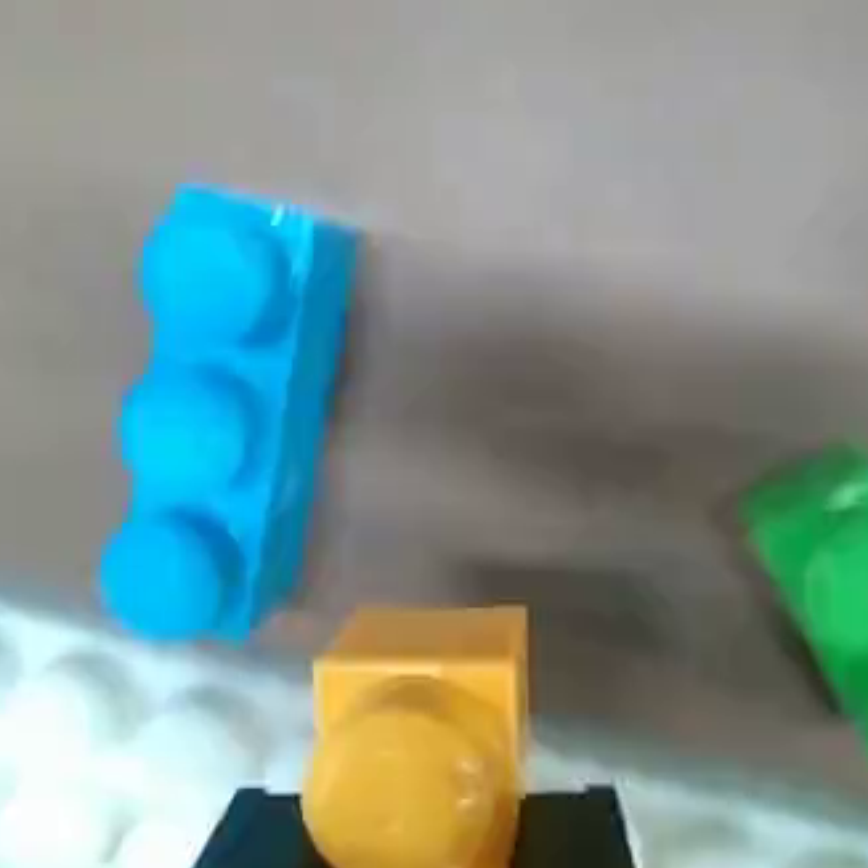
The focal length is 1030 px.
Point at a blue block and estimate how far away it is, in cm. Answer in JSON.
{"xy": [245, 277], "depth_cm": 19.5}
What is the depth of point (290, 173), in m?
0.245
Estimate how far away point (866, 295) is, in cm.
23.7
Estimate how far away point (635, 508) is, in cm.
25.3
